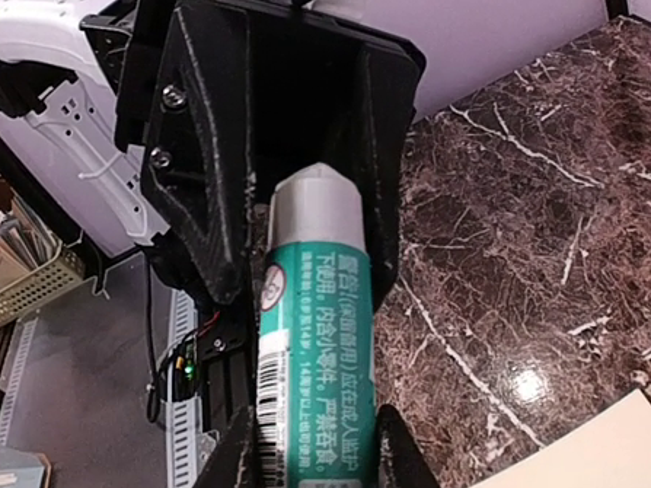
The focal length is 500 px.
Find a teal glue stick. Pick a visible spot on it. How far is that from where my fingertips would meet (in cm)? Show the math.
Where the fingertips would meet: pixel (316, 426), depth ≈ 9.4 cm
Teal glue stick: pixel (316, 394), depth ≈ 8.1 cm
Ahead = object depth − fingertip depth = 8.1 − 9.4 = -1.3 cm
Right of the fingertips ≈ 0.0 cm
Down from the fingertips ≈ -1.4 cm
Straight-line distance = √(ahead² + right² + down²) = √((-1.3)² + 0.0² + (-1.4)²) = 1.9 cm
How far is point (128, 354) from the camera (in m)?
0.620
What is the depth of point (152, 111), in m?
0.151
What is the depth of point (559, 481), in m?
0.296
